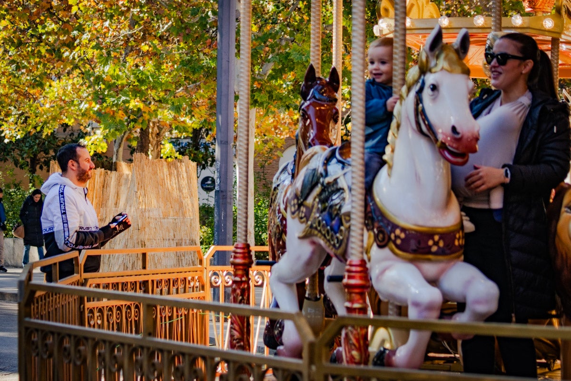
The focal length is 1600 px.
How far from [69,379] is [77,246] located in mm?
3086

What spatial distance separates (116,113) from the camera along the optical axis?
3147cm

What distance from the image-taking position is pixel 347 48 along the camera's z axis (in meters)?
30.1

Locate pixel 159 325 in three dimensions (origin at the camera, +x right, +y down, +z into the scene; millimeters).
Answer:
(-1180, 1260, 14969)

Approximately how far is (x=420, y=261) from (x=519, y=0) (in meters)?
18.8

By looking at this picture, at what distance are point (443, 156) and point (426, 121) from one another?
0.62 ft

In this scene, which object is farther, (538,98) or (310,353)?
(538,98)

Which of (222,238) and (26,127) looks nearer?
(222,238)

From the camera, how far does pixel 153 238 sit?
73.8ft

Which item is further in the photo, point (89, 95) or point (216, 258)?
point (89, 95)

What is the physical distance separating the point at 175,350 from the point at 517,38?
2.80m

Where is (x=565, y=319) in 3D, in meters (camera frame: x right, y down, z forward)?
(1.56, 0.72, 8.91)

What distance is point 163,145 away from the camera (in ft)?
152

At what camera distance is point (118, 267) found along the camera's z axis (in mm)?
22266

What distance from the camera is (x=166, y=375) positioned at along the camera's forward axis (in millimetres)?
7543

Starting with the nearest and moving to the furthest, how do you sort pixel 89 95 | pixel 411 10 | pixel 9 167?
pixel 411 10, pixel 89 95, pixel 9 167

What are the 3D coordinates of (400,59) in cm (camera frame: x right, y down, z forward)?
(66, -76, 923)

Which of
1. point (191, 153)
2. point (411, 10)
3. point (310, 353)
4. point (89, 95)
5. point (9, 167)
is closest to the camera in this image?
point (310, 353)

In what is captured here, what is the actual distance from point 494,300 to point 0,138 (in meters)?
47.3

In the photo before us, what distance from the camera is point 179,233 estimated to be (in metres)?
22.7

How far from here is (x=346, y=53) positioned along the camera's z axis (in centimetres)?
3144

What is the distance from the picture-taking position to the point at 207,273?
1645cm

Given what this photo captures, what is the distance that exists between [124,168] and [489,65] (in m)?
20.2
